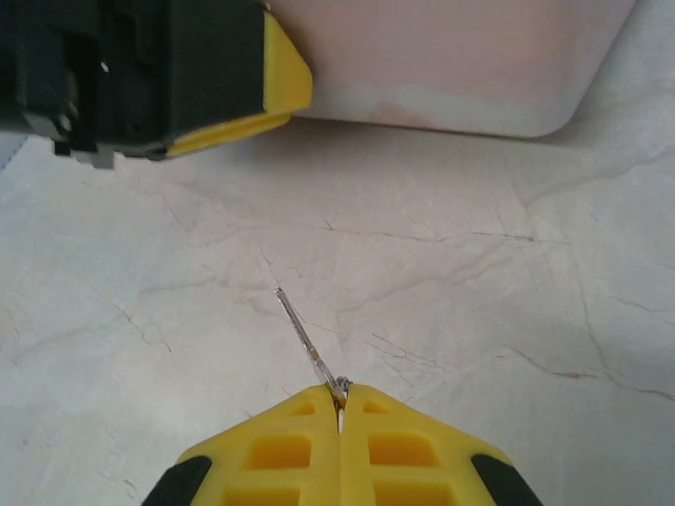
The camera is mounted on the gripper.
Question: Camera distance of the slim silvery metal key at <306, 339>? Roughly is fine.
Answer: 189 mm

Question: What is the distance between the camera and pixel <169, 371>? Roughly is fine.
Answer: 226 mm

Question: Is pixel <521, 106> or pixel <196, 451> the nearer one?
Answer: pixel <196, 451>

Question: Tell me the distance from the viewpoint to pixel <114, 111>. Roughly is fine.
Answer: 132 mm

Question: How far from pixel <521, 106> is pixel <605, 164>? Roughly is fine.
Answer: 43 mm

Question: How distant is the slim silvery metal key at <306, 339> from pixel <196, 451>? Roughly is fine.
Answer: 123 mm

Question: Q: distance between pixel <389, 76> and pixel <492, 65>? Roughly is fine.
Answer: 41 mm

